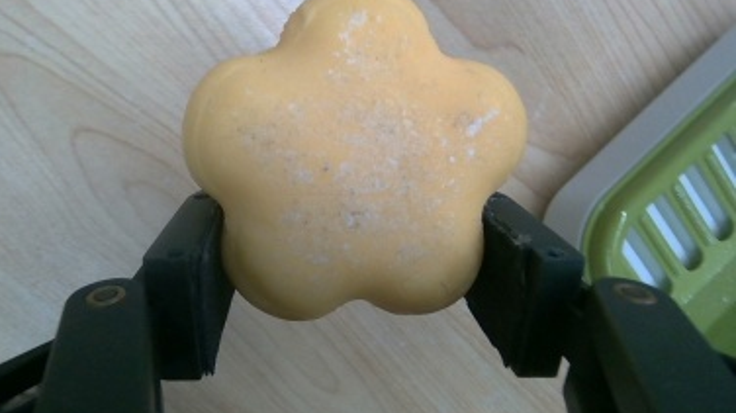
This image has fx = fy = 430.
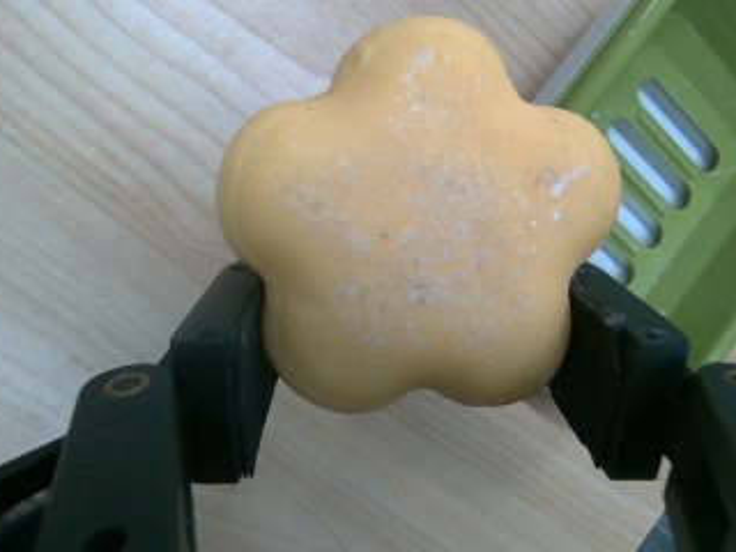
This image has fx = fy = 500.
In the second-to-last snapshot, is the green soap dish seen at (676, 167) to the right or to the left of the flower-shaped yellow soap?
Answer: Right
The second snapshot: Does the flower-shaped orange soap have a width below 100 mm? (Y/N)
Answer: Y
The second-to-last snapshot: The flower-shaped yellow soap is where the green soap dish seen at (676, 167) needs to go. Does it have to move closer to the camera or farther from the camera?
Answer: Closer
